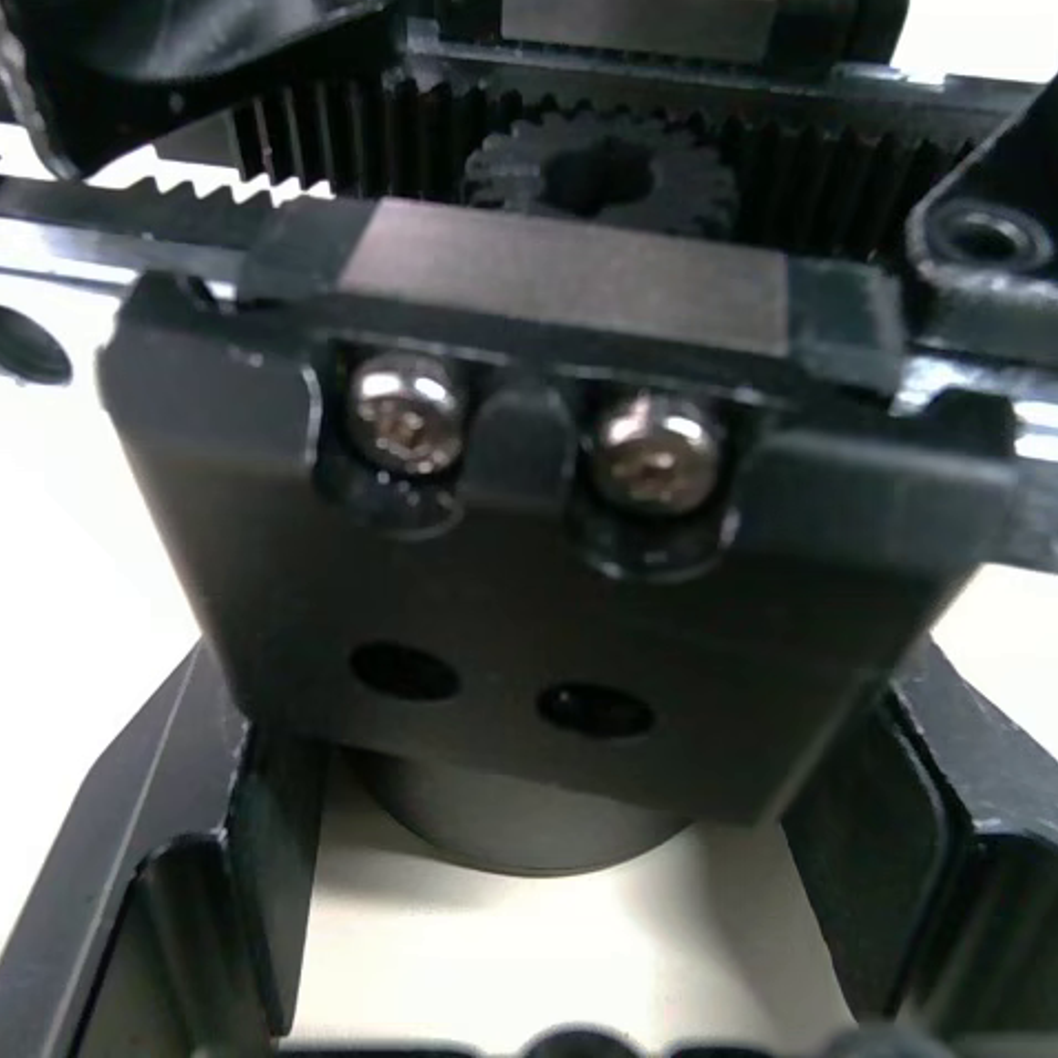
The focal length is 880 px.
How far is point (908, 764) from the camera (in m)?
0.063
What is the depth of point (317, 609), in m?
0.051
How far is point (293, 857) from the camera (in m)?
0.074
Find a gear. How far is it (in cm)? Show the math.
Location: (638, 173)
Endpoints: (476, 150), (735, 187)
Size in pixels = √((735 - 476)² + (187 - 150)²) = 262 px
Actual size ≈ 1.6 cm
Distance = focal length · actual size / size in pixels = 880 · 1.6 / 262 = 5.4 cm
